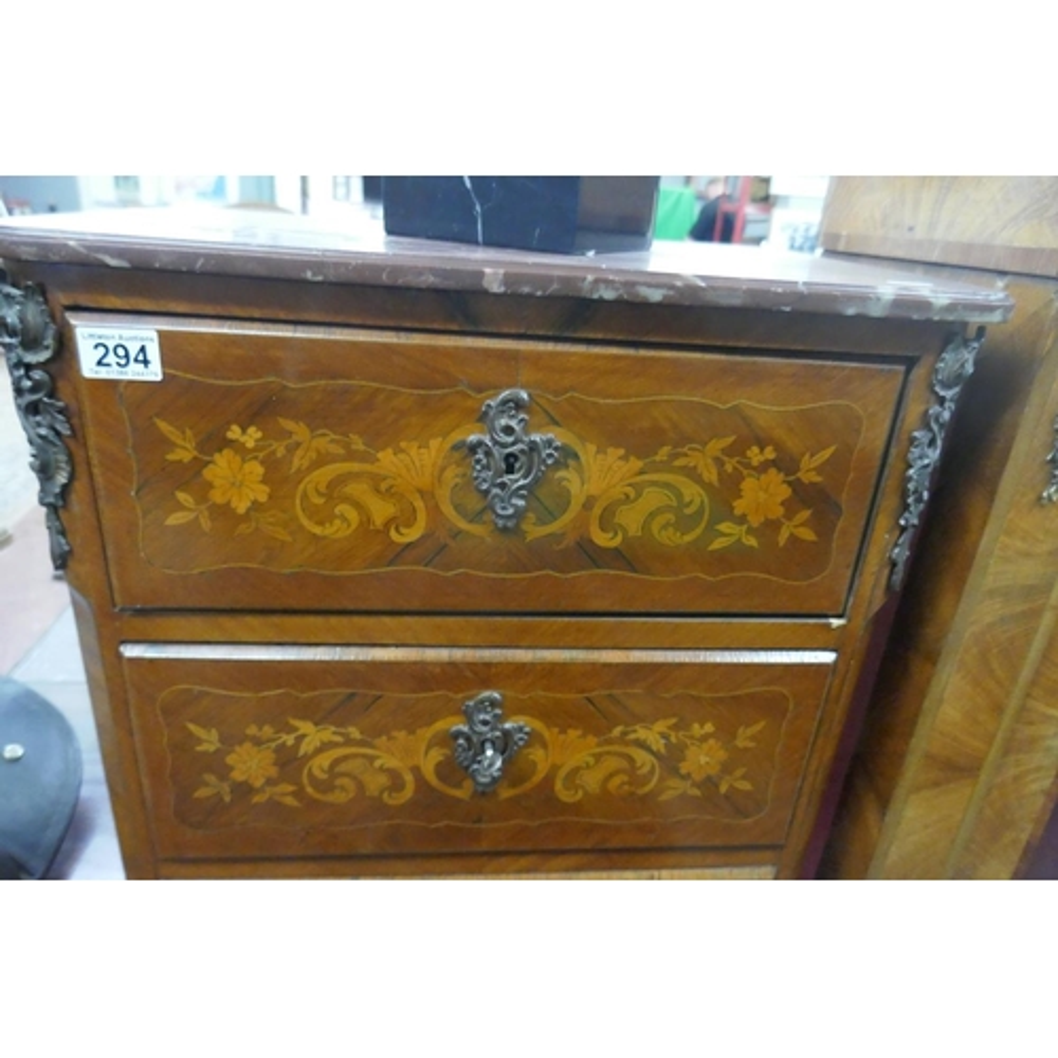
1. Compute the depth of the dark object on top near x=525, y=210 in camera coordinates. (in centimetres) Roughly is fine.
68 cm.
2. i need the depth for the drawer front near x=481, y=475
(in centimetres) Roughly is fine.
62 cm.
3. The ornate keyhole plate near x=508, y=455, length end to end? (in centimetres) Roughly is fine.
8 cm.
